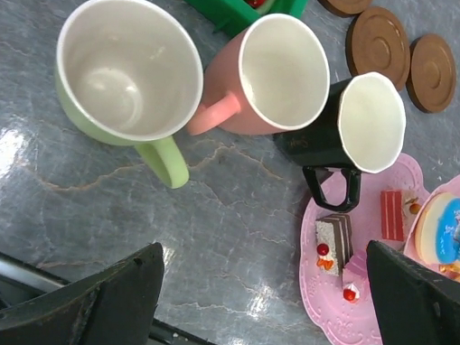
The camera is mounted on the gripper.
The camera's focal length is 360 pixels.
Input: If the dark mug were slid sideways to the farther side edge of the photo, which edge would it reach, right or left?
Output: left
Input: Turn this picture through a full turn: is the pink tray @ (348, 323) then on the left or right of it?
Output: right
